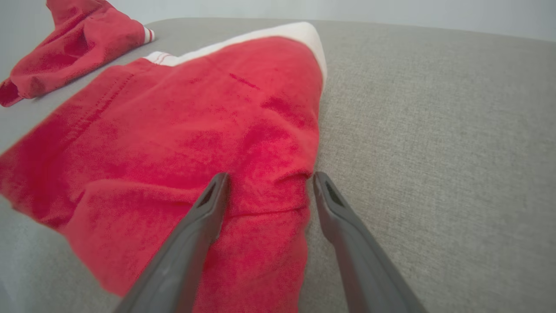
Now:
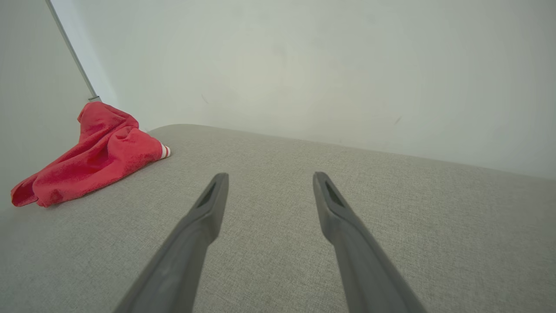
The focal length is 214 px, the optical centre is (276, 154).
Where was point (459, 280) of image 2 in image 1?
[502, 121]
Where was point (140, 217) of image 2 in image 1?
hidden
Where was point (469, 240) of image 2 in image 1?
[515, 88]
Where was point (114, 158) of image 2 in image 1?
[93, 43]
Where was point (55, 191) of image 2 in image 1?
[35, 79]
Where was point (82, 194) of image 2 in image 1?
[65, 82]
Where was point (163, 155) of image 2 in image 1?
[147, 39]
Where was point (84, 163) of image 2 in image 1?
[61, 51]
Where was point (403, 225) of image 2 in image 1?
[434, 76]
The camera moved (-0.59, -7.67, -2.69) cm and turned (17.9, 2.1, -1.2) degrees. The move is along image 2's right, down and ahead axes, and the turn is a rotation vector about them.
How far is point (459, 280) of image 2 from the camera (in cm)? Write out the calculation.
In image 1: (502, 121)
Lens distortion: too large to triangulate
Depth ≈ 16.2 cm
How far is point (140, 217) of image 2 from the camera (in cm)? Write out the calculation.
In image 1: hidden, so can't triangulate
Depth ≈ 26.2 cm
